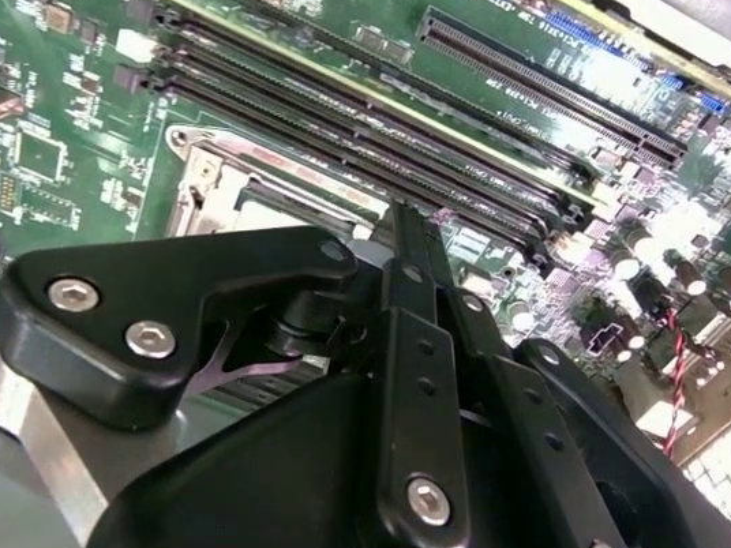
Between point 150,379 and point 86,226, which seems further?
point 86,226

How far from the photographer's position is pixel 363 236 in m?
0.190

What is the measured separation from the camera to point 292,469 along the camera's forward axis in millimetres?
67

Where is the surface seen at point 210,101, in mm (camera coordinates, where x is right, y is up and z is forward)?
(-49, 55, 171)

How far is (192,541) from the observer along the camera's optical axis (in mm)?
54

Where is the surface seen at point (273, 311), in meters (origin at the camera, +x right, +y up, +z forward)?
(-0.018, -0.007, 0.107)

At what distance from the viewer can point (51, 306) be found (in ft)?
0.225

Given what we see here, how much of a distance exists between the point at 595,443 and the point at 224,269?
0.076 metres

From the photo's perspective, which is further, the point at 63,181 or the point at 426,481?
the point at 63,181

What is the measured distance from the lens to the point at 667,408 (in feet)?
0.637

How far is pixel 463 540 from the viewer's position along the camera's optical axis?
2.39 inches

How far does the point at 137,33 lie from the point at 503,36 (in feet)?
0.346

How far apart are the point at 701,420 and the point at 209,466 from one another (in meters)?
0.196

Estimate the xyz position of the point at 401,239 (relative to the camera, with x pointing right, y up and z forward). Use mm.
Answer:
(9, 9, 136)

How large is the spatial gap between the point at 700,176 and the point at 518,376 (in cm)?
12.6

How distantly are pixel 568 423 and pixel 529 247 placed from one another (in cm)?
8.9

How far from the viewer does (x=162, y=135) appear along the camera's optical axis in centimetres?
18.3

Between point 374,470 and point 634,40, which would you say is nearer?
point 374,470

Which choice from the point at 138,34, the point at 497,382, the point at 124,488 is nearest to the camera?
the point at 124,488

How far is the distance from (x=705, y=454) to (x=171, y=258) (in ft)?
0.641

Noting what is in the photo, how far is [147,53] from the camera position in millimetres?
152

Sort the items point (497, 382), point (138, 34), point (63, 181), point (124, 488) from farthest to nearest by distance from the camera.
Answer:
point (63, 181), point (138, 34), point (497, 382), point (124, 488)

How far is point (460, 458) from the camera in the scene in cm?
7.1
